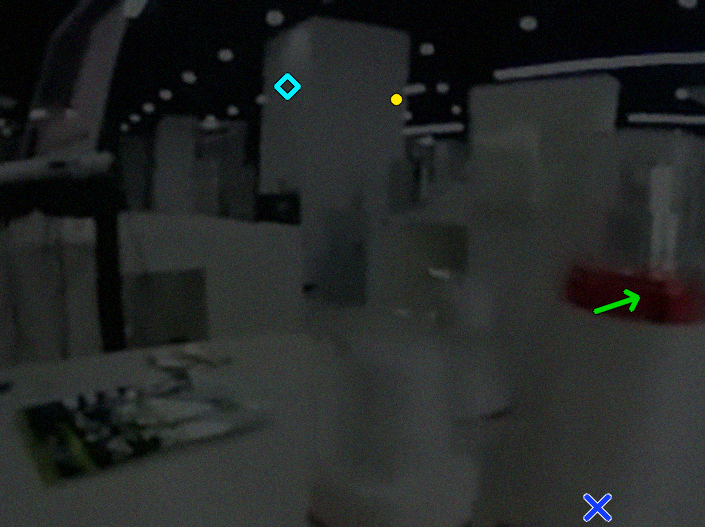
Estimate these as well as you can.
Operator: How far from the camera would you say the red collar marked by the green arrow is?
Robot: about 0.12 m
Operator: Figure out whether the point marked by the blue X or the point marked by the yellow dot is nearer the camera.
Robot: the point marked by the blue X
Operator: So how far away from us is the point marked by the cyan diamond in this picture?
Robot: about 4.64 m
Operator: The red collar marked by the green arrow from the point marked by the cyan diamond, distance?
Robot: about 4.82 m
